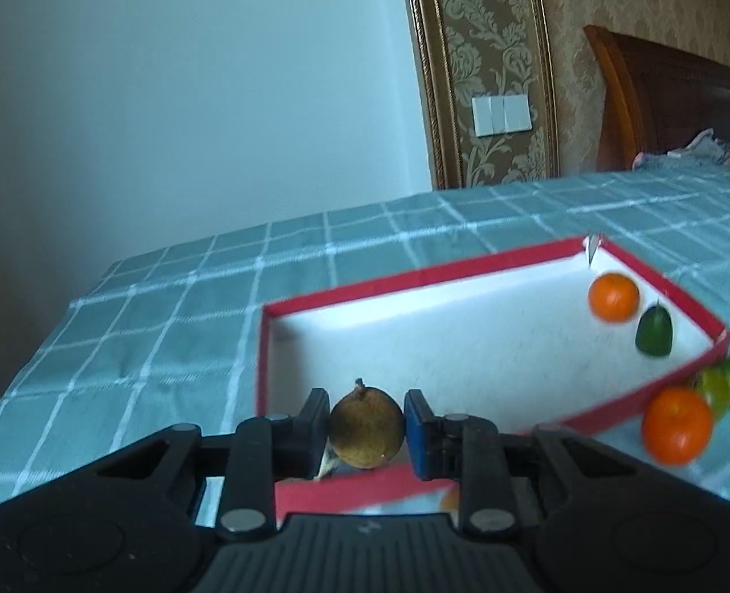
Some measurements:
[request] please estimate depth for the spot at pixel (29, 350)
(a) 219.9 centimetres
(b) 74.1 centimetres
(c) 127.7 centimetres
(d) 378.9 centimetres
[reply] (b)
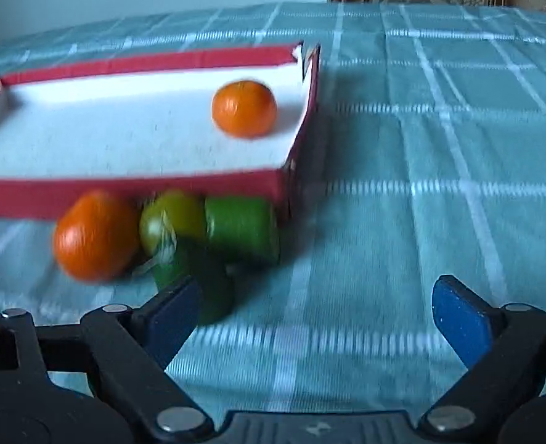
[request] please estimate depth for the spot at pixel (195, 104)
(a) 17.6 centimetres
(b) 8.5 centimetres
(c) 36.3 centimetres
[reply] (c)
